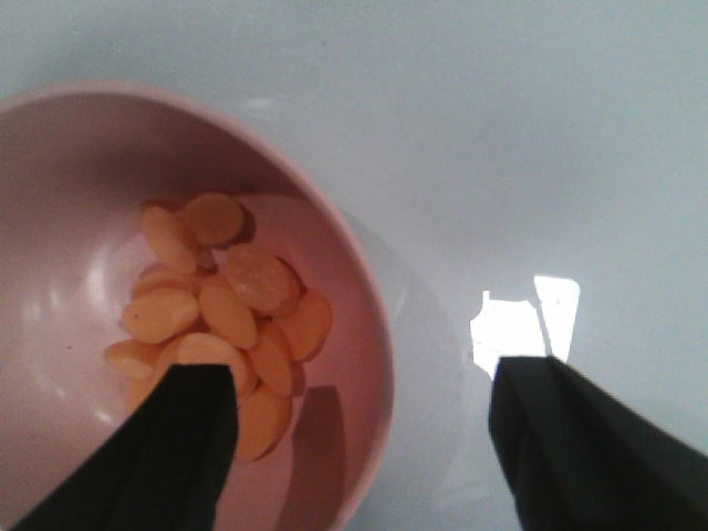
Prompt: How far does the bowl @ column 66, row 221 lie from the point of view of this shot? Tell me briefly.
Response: The distance between the lens and the bowl @ column 66, row 221 is 6.7 inches.

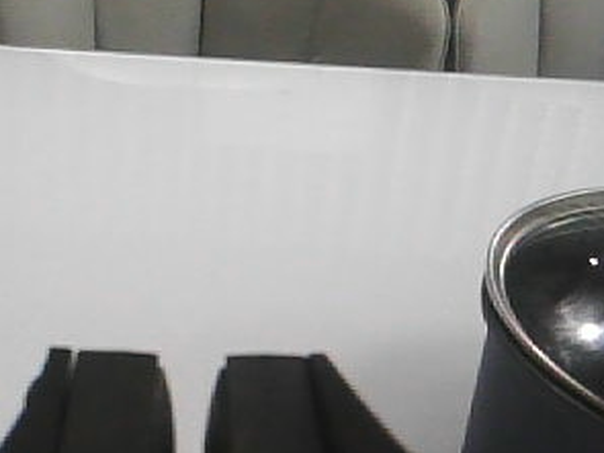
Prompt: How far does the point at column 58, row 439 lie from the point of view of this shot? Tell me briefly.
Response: The distance between the lens and the point at column 58, row 439 is 3.7 inches.

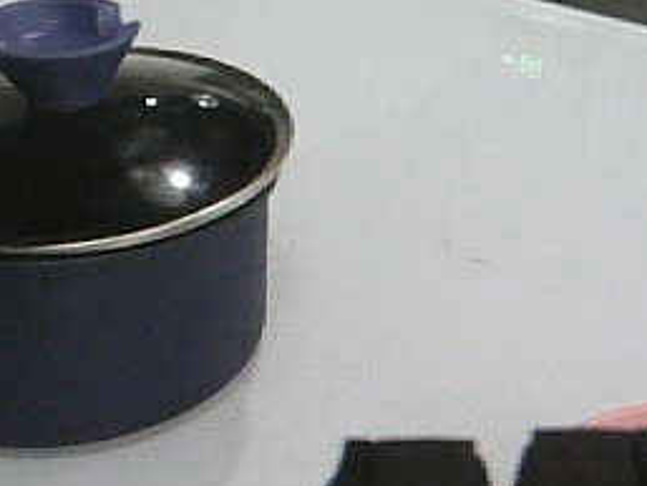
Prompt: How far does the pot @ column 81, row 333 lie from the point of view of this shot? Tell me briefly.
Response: The distance between the lens and the pot @ column 81, row 333 is 17.3 inches.

